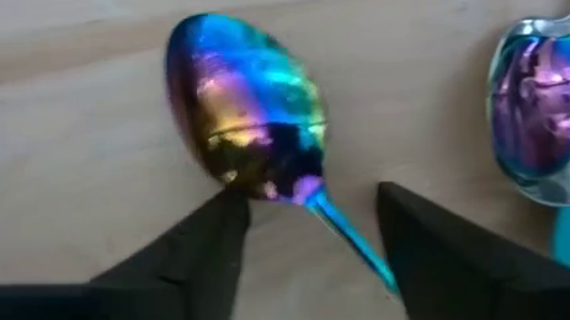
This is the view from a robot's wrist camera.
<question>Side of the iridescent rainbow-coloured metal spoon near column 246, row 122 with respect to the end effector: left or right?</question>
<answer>Left</answer>
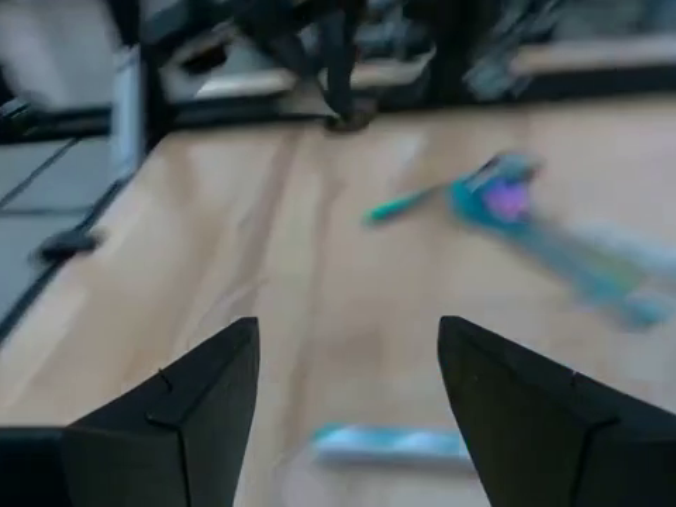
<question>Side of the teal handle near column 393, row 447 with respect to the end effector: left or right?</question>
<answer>Right</answer>
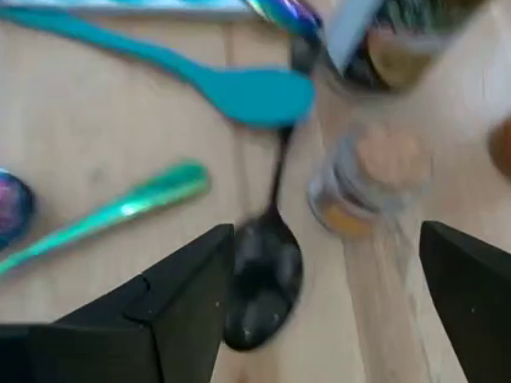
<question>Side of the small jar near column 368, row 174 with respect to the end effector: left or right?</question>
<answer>Right</answer>
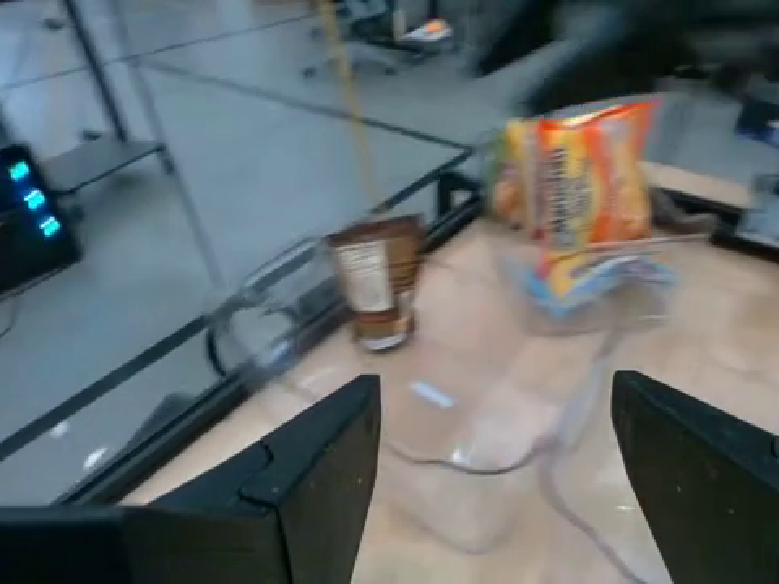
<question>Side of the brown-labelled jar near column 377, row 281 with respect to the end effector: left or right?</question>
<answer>Left</answer>
